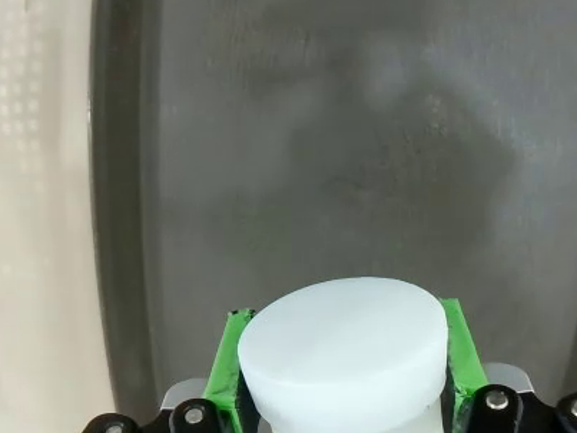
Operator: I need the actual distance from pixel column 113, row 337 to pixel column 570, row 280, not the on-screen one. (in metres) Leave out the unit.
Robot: 0.261
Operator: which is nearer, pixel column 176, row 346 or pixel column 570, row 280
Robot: pixel column 570, row 280
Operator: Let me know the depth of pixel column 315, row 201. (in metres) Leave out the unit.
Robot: 0.268
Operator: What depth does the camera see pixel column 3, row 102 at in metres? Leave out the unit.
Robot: 0.296
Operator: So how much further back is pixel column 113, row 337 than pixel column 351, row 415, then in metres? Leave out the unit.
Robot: 0.181
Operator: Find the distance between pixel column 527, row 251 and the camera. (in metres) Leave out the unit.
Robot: 0.253
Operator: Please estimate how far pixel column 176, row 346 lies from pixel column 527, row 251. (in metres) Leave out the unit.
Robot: 0.212
